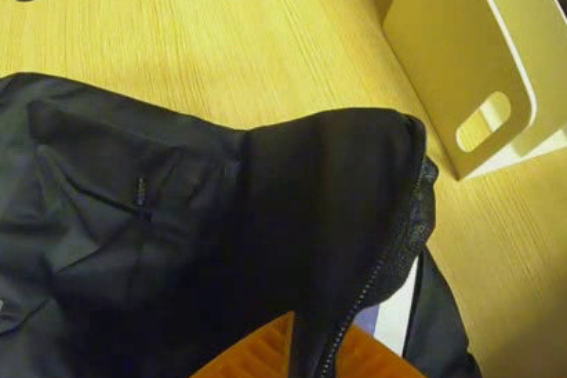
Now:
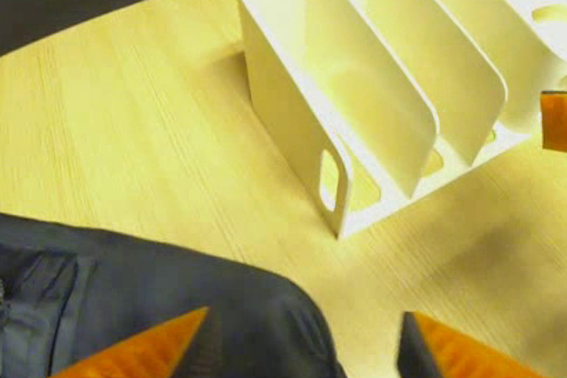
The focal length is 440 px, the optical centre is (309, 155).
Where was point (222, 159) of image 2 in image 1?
[352, 75]
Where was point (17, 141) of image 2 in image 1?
[110, 8]
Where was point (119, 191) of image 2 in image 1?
[236, 83]
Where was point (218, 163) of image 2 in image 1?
[347, 78]
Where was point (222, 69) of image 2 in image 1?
out of view
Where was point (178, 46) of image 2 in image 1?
out of view
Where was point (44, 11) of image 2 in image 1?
out of view
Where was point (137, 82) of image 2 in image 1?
out of view
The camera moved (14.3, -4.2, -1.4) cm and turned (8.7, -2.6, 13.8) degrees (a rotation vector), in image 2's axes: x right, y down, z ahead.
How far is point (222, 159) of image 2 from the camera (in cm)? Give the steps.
Match in image 1: (352, 75)
Lens distortion: too large to triangulate
Depth ≈ 47.1 cm
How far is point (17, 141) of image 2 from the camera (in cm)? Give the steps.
Match in image 1: (110, 8)
Lens distortion: too large to triangulate
Depth ≈ 47.7 cm
